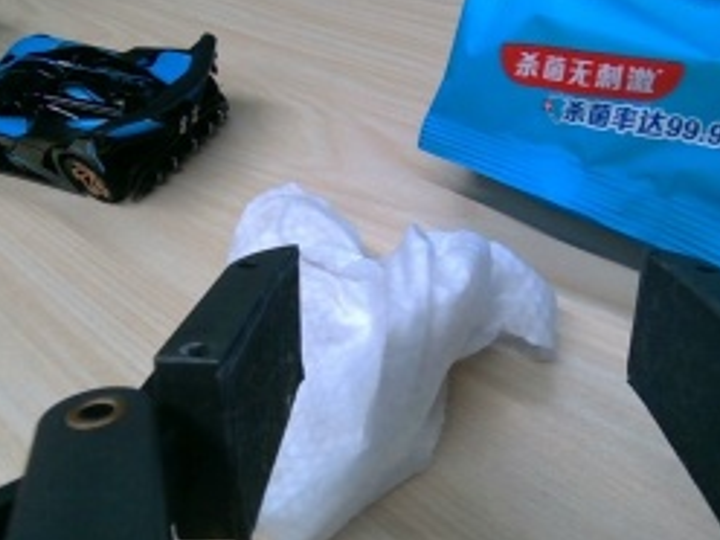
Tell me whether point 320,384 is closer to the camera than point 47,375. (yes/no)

Yes.

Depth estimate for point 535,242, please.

Approx. 185 mm.

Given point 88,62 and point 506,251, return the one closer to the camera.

Point 506,251.

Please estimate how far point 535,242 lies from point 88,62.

Approx. 191 mm.

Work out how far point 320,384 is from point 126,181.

Approx. 134 mm.

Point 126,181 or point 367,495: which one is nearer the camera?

Point 367,495.

